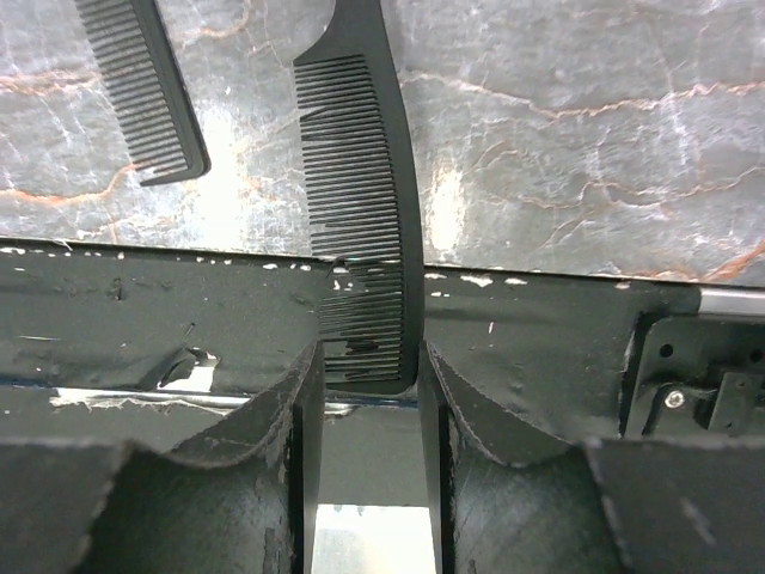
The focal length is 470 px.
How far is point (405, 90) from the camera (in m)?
0.181
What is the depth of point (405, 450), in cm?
21.4
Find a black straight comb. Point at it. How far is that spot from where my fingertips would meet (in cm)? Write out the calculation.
Where the fingertips would meet: pixel (374, 353), depth ≈ 14.9 cm
Black straight comb: pixel (126, 29), depth ≈ 17.2 cm
Ahead = object depth - fingertip depth = 17.2 - 14.9 = 2.3 cm
Right of the fingertips ≈ -9.3 cm
Down from the fingertips ≈ -11.7 cm
Distance = √(ahead² + right² + down²) = √(2.3² + (-9.3)² + (-11.7)²) = 15.1 cm
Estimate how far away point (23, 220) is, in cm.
18.8
